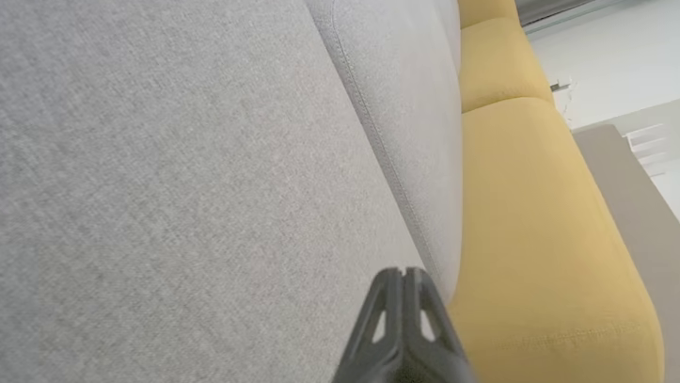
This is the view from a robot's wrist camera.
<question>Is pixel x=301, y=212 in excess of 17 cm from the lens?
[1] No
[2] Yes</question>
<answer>2</answer>
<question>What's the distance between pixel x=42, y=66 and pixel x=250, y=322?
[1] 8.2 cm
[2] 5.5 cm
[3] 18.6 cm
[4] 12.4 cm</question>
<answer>4</answer>
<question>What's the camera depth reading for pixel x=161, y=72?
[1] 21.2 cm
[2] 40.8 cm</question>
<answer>1</answer>
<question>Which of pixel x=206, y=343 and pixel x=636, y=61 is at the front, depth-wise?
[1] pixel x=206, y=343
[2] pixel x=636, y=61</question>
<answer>1</answer>
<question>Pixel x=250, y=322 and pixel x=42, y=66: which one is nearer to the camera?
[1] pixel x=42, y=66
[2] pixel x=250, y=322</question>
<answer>1</answer>
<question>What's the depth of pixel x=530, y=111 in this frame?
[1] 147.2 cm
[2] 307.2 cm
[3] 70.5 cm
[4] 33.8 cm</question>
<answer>1</answer>
